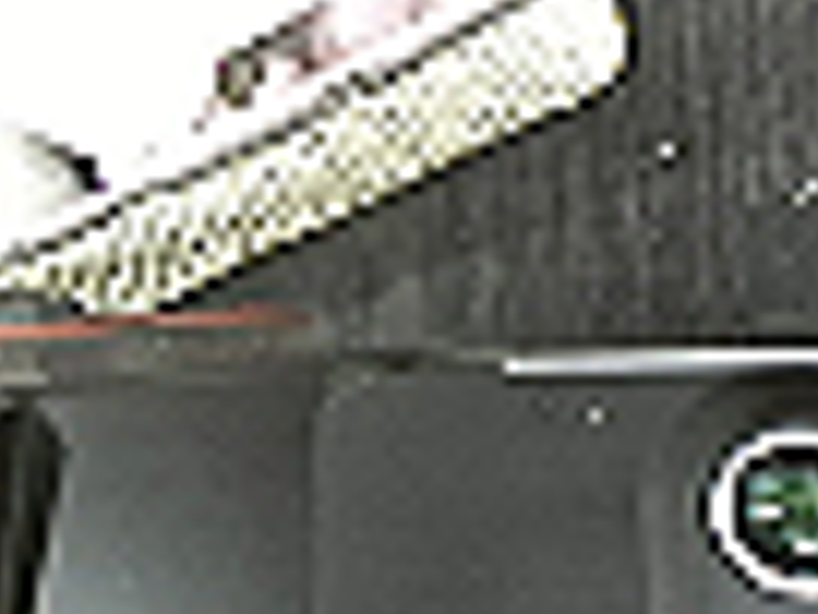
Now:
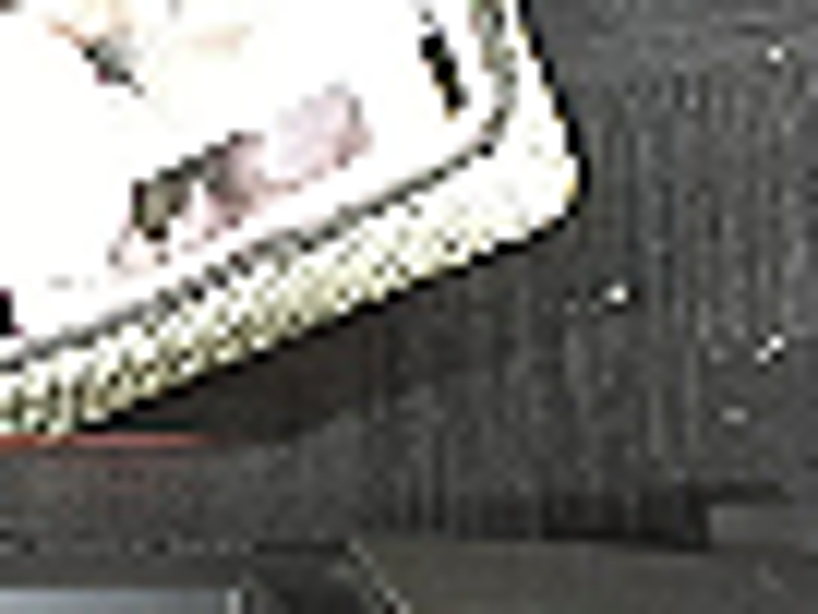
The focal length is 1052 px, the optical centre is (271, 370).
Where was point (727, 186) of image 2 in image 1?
[769, 45]
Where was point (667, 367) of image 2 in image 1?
[714, 214]
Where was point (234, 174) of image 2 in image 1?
[312, 43]
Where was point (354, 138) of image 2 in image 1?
out of view
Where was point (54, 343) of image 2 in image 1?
[148, 190]
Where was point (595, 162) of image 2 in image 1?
[643, 30]
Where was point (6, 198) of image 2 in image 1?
[108, 56]
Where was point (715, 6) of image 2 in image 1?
out of view
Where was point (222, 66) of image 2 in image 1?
out of view
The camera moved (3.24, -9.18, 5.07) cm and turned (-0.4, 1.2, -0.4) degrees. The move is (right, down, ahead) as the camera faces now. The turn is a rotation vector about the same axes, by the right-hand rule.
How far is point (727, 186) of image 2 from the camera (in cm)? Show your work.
In image 1: (769, 45)
Lens distortion: small
Without the rotation = (769, 45) rotated by (0.4, -1.2, 0.4) degrees = (746, 43)
Shift in y = 43 - 186 = -143 px
Pixels from centre = 43 - 370 = -327 px
Depth = (focal length × move down - pixels from centre × move ahead) / shift = (1052 × (-9.18) - (-327) × 5.07) / (-143) = (-9657.36 - (-1657.89)) / (-143) = -7999.47 / (-143) = 55.9 cm
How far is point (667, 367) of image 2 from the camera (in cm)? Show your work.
In image 1: (714, 214)
Lens distortion: small
Without the rotation = (714, 214) rotated by (0.4, -1.2, 0.4) degrees = (690, 211)
Shift in y = 211 - 367 = -156 px
Pixels from centre = 211 - 370 = -159 px
Depth = (focal length × move down - pixels from centre × move ahead) / shift = (1052 × (-9.18) - (-159) × 5.07) / (-156) = (-9657.36 - (-806.13)) / (-156) = -8851.23 / (-156) = 56.7 cm
